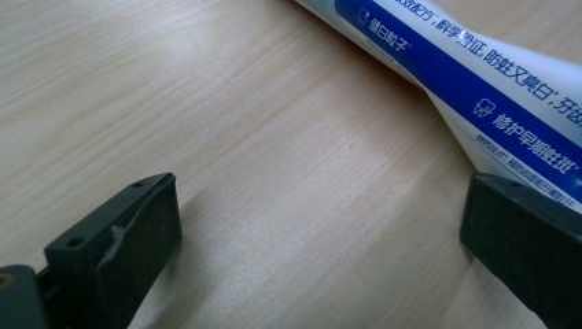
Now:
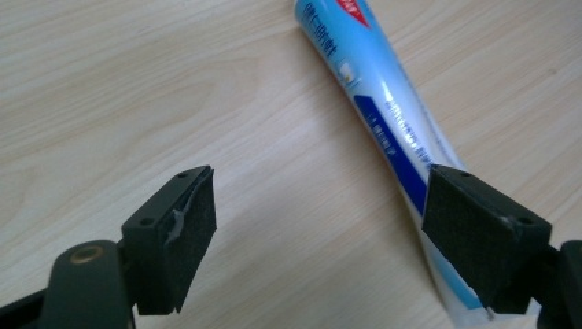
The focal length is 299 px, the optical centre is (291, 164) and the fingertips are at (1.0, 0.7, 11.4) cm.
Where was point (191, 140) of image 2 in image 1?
[142, 112]
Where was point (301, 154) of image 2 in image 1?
[286, 105]
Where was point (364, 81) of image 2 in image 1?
out of view
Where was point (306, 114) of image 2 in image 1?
[286, 62]
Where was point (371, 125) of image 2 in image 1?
[363, 26]
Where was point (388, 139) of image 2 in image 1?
[393, 30]
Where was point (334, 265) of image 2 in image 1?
[360, 239]
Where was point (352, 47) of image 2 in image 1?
out of view
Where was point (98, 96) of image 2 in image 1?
[25, 85]
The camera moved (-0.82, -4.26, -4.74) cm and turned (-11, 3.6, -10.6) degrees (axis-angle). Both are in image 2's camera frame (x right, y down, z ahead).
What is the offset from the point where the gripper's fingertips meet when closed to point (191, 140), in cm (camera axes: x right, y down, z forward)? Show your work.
In image 1: (142, 112)
Lens distortion: small
Without the rotation = (142, 112) rotated by (11, -3.6, 10.6) degrees = (126, 15)
Disparity in y = 15 − 140 = -125 px
Pixels from centre = 15 − 164 = -149 px
Depth = (focal length × move down − pixels from centre × move ahead) / disparity = (299 × (-4.26) − (-149) × (-4.74)) / (-125) = (-1273.74 − 706.26) / (-125) = -1980 / (-125) = 15.8 cm
Right of the camera = (x − centre x) × depth / focal length = (191 − 291) × 15.8 / 299 = -5.3 cm
Down from the camera = (y − centre y) × depth / focal length = (140 − 164) × 15.8 / 299 = -1.3 cm
Offset = (right, down, depth) − fingertips = (-5.3, -1.3, 15.8) − (1.0, 0.7, 11.4) = (-6.3, -2.0, 4.4) cm
Between the fingers? no
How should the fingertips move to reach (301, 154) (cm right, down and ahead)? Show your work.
In image 1: (286, 105)
Lens distortion: small
Without the rotation = (286, 105) rotated by (11, -3.6, 10.6) degrees = (284, 41)
Disparity in y = 41 − 154 = -113 px
Pixels from centre = 41 − 164 = -123 px
Depth = (focal length × move down − pixels from centre × move ahead) / disparity = (299 × (-4.26) − (-123) × (-4.74)) / (-113) = (-1273.74 − 583.02) / (-113) = -1856.76 / (-113) = 16.4 cm
Right of the camera = (x − centre x) × depth / focal length = (301 − 291) × 16.4 / 299 = 0.5 cm
Down from the camera = (y − centre y) × depth / focal length = (154 − 164) × 16.4 / 299 = -0.5 cm
Offset = (right, down, depth) − fingertips = (0.5, -0.5, 16.4) − (1.0, 0.7, 11.4) = (-0.5, -1.2, 5.0) cm
Between the fingers? no
